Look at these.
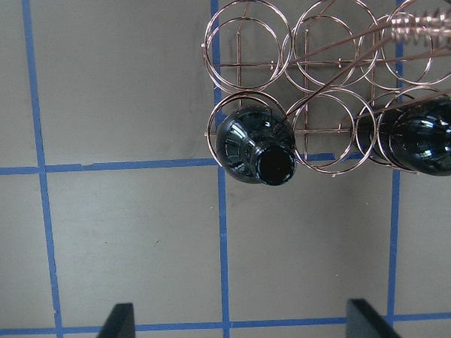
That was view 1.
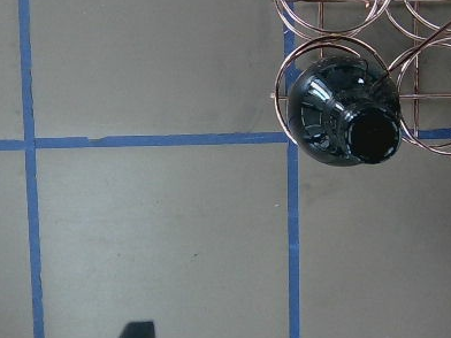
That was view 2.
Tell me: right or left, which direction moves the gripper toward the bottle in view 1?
right

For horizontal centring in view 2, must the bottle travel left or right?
left

